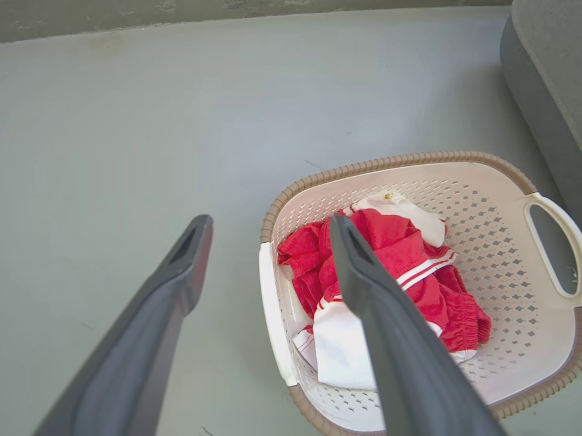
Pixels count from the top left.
- How far back from the lens is pixel (x=95, y=194), in inches?
- Maybe 14.9 inches.
- Find the depth of pixel (x=339, y=357). (in inches)
- Somewhere near 12.5 inches.
- Is pixel (x=370, y=31) or pixel (x=226, y=369) the nearer one?
- The nearer one is pixel (x=226, y=369).
